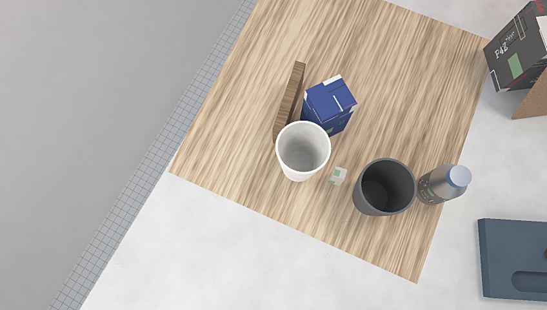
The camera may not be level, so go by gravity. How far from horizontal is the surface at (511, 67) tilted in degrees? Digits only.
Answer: 90
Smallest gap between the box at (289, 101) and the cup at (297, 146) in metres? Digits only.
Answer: 0.008
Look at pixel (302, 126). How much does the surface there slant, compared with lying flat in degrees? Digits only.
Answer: 84
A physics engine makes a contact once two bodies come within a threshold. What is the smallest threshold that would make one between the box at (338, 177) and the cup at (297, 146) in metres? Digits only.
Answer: 0.021
